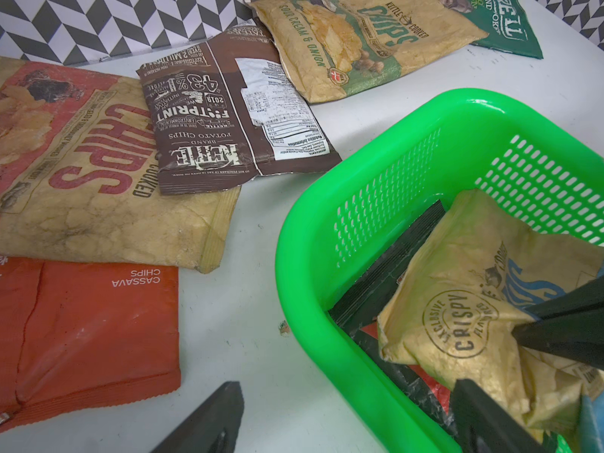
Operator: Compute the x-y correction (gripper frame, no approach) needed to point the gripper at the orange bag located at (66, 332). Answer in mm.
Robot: 178 to the left, 39 down
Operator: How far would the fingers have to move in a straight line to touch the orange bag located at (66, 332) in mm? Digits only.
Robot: 193
